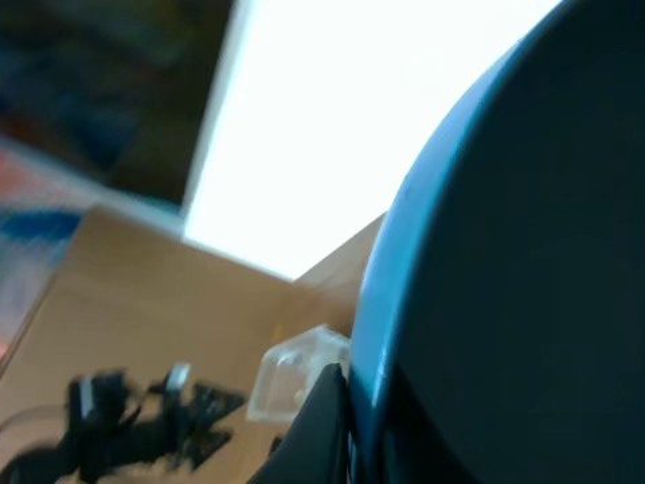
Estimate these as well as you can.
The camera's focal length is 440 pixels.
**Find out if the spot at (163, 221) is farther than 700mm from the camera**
Yes

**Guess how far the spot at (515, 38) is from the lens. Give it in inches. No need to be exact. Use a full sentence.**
From the lens, the spot at (515, 38) is about 19in away.

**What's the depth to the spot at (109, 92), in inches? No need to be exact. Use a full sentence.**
The estimated depth of the spot at (109, 92) from the camera is 32in.

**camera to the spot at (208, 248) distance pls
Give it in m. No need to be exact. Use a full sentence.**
The range from the camera to the spot at (208, 248) is 1.27m.

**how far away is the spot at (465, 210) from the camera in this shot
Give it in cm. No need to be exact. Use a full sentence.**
Measured from the camera, the spot at (465, 210) is 10cm away.

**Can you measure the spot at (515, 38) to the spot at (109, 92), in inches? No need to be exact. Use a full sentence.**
As the crow flies, the spot at (515, 38) to the spot at (109, 92) is 27in.

